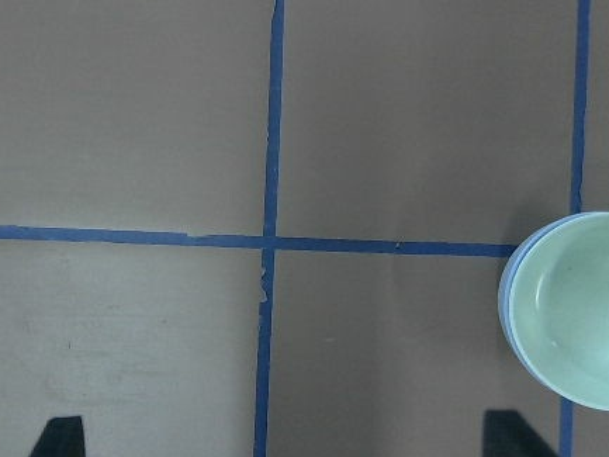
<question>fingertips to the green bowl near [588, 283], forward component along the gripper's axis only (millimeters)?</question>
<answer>341 millimeters</answer>
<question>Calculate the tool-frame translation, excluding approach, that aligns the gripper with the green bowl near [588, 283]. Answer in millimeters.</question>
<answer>Right by 262 millimeters / down by 50 millimeters</answer>
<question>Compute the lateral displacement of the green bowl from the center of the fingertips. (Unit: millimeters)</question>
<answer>Right by 262 millimeters</answer>
